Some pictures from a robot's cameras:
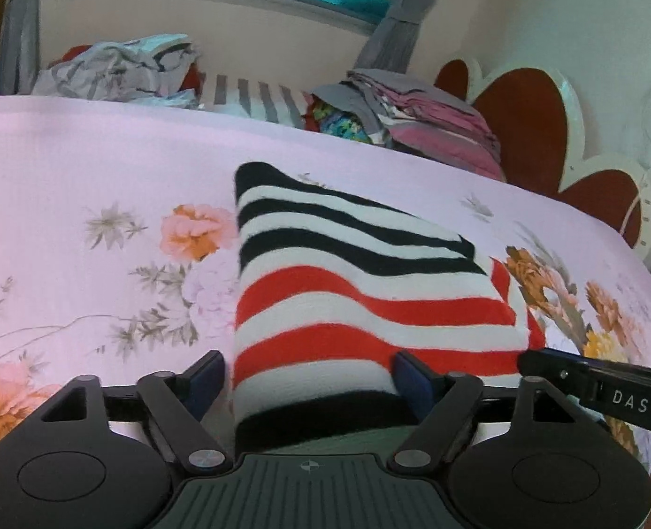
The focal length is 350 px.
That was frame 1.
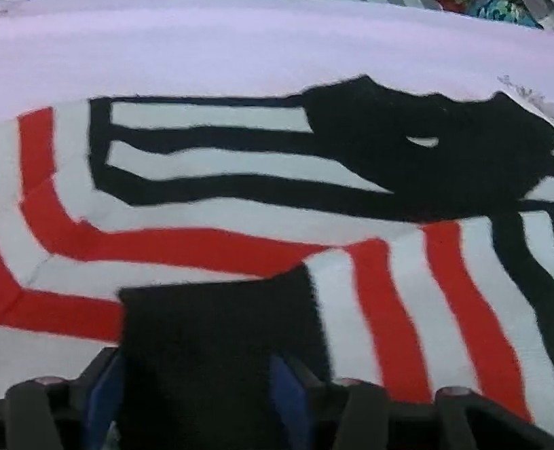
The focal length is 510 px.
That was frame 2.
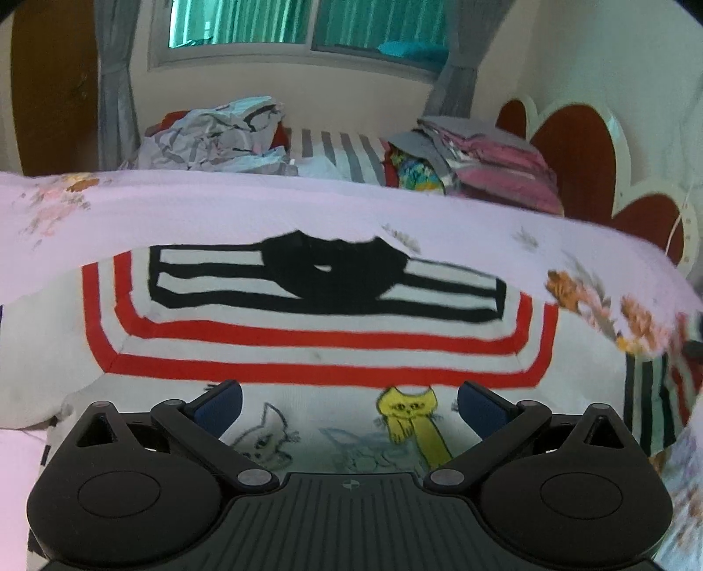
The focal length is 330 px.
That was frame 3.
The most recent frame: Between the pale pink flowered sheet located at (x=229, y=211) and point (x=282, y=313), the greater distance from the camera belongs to the pale pink flowered sheet located at (x=229, y=211).
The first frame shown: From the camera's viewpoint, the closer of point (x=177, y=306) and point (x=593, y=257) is point (x=177, y=306).
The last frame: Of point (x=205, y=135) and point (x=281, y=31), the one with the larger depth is point (x=281, y=31).
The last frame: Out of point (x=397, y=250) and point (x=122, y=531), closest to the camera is point (x=122, y=531).
